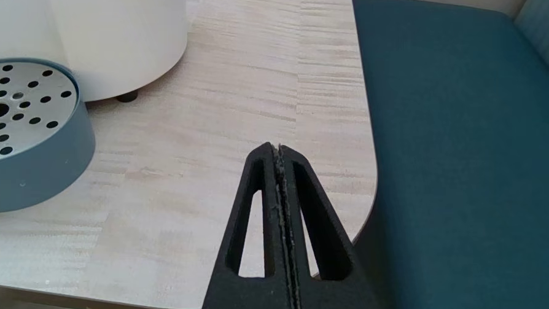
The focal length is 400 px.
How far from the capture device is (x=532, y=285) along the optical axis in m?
0.62

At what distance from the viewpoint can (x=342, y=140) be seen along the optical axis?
34.4 cm

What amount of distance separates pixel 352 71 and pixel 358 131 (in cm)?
9.3

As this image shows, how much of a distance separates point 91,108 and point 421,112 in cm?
72.5

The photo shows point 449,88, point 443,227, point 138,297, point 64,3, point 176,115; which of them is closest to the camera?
point 138,297

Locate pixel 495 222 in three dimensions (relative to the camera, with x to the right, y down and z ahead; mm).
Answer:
(370, 115, 695)

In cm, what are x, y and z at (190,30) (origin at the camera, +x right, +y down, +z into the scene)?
(-10.0, -14.4, 46.0)

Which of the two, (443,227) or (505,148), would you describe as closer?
(443,227)

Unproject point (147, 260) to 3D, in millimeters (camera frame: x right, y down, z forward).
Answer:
(-84, 69, 248)

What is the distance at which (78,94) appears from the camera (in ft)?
0.94

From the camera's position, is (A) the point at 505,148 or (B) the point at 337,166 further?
(A) the point at 505,148

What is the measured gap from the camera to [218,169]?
30.9 centimetres

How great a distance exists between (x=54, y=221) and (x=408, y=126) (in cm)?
73.9

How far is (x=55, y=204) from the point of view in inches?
10.66

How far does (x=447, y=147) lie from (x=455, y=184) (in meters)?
0.10

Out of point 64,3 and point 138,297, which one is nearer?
point 138,297

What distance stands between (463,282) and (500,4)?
3.508ft

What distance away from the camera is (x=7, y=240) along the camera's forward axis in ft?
0.81

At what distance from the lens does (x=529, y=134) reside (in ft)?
2.84

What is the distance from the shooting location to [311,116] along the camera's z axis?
14.34 inches

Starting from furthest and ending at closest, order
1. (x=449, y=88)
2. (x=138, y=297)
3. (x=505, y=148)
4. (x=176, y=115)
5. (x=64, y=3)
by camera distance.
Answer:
(x=449, y=88) > (x=505, y=148) > (x=176, y=115) > (x=64, y=3) > (x=138, y=297)

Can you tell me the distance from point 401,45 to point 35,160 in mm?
1009

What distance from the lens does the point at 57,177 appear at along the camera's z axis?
0.27m
